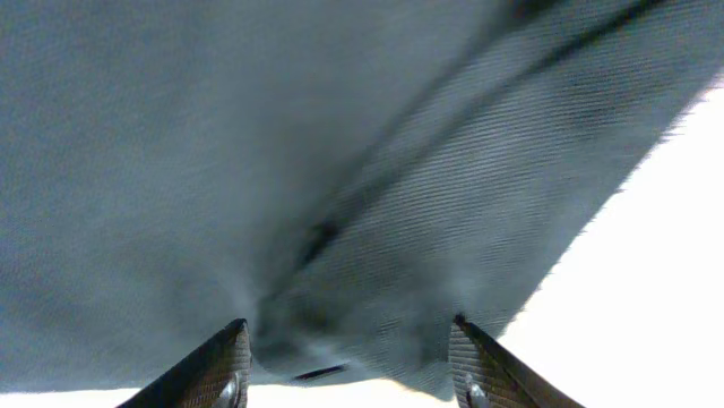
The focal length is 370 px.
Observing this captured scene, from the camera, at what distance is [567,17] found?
2.94 inches

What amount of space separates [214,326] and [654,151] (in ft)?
0.424

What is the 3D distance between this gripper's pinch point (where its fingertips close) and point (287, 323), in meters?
0.024

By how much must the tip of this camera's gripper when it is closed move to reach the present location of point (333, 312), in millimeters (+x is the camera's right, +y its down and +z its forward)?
(-7, -4, 10)

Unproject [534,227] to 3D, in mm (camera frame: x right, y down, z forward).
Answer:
(47, 6, 97)

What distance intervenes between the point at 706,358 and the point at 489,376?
0.115 meters

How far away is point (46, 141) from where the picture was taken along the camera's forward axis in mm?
80

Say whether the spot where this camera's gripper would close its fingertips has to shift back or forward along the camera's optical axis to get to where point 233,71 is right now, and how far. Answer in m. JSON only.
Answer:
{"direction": "back", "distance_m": 0.018}

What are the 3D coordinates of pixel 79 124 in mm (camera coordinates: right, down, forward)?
(-61, -17, 80)

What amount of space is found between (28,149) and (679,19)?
0.464ft

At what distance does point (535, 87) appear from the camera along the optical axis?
3.23 inches

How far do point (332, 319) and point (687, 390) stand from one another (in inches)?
5.48

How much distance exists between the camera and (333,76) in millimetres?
79

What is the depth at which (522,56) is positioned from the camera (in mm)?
79

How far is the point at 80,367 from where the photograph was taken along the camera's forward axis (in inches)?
4.41

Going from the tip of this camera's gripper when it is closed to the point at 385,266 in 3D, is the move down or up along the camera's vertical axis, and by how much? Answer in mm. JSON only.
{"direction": "up", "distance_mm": 18}

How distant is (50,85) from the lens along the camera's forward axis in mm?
74

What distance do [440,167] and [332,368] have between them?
0.238 feet

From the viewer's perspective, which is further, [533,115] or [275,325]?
[275,325]

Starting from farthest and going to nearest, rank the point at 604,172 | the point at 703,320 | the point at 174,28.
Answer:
the point at 703,320
the point at 604,172
the point at 174,28

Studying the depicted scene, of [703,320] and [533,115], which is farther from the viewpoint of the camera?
[703,320]

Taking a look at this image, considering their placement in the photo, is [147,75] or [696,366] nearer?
[147,75]

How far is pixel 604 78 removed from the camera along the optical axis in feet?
0.263

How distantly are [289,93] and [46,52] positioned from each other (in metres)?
0.046

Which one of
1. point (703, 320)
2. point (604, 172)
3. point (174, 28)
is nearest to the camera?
point (174, 28)

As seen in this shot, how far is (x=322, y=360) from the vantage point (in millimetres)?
110

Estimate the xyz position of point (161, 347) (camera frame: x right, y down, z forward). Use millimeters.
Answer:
(-61, 45, 113)
